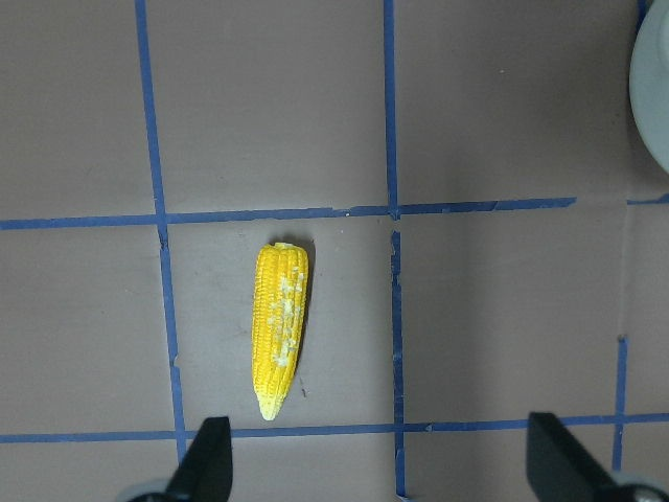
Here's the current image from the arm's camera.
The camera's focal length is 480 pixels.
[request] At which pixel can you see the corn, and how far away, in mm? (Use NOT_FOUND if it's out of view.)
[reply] x=279, y=329, 473 millimetres
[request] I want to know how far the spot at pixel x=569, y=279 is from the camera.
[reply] The camera is separated from the spot at pixel x=569, y=279 by 507 millimetres.
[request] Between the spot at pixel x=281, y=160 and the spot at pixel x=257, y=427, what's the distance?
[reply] Measured in 3D, the distance from the spot at pixel x=281, y=160 to the spot at pixel x=257, y=427 is 291 millimetres.
